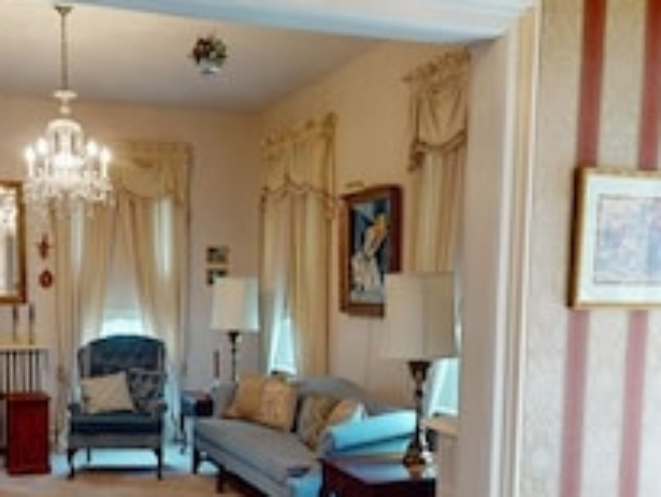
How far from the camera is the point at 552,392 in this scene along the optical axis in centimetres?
267

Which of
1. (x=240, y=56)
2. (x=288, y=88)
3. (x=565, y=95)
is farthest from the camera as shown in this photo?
(x=288, y=88)

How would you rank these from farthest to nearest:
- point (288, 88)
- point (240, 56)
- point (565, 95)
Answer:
point (288, 88) → point (240, 56) → point (565, 95)

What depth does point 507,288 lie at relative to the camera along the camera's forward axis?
8.42 feet

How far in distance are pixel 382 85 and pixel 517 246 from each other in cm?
286

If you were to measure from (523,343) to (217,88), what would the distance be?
4.14 meters

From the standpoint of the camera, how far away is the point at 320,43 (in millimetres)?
5160

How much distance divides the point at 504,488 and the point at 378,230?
9.00 feet

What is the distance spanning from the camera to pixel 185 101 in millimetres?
6526

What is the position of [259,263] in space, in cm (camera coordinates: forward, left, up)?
(693, 67, -16)

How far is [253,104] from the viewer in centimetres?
675

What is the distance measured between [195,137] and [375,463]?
3.86m

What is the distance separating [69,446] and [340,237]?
2519 mm

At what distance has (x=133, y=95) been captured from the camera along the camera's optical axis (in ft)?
20.5

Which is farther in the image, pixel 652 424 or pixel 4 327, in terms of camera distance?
pixel 4 327

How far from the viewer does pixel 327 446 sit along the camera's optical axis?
404cm

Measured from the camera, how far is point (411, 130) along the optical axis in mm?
4864

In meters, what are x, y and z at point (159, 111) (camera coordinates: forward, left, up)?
(6.68, 1.47, 1.10)

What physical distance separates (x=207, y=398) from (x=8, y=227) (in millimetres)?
2130

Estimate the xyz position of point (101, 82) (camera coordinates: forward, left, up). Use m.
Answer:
(5.84, 1.71, 1.18)

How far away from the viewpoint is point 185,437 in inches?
258

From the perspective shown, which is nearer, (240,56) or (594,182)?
(594,182)
